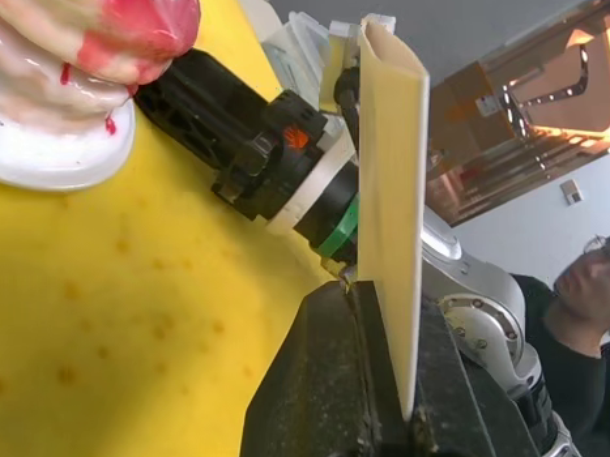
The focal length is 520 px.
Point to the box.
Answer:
[391,165]

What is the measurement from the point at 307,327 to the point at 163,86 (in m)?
0.200

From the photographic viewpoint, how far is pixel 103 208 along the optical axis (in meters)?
0.193

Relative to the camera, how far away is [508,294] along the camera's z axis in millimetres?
266

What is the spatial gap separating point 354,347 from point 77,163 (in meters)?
0.139

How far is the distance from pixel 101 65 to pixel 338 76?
132 millimetres

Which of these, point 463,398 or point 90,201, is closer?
point 463,398

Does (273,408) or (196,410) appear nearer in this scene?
(273,408)

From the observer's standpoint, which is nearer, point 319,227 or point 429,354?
point 429,354

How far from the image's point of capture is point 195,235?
0.760ft

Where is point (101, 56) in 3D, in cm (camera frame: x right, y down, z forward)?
(-5.8, -4.9, 15.1)

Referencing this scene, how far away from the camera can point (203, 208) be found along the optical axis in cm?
24.8

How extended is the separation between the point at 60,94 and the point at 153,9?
0.037 meters

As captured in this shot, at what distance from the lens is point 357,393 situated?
0.062 m

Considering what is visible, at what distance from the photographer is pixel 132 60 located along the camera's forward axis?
0.159m

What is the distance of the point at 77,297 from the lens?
0.161 meters

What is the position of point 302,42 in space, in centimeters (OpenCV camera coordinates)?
(-0.2, -16.8, 47.9)

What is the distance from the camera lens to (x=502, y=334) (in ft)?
0.837
